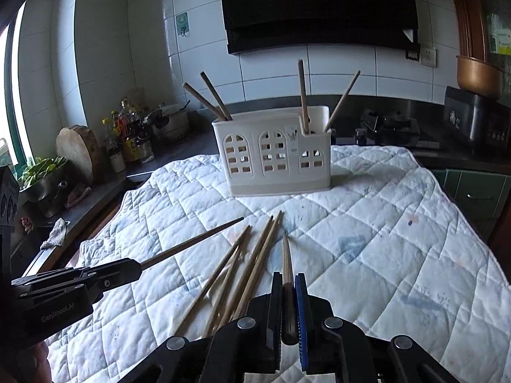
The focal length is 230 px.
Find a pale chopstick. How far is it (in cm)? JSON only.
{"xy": [336, 110], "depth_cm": 34.6}
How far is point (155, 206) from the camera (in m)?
0.427
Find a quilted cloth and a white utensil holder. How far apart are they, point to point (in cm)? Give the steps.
Quilted cloth: pixel (383, 245), depth ≈ 27.8 cm
White utensil holder: pixel (268, 155), depth ≈ 37.3 cm
Gap in the image plane ≈ 21.2 cm
Depth gap = 37.3 - 27.8 = 9.5 cm
Distance = sqrt(gap in the image plane^2 + depth gap^2) = sqrt(21.2^2 + 9.5^2) = 23.2 cm
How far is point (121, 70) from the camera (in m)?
0.784
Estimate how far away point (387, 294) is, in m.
0.219
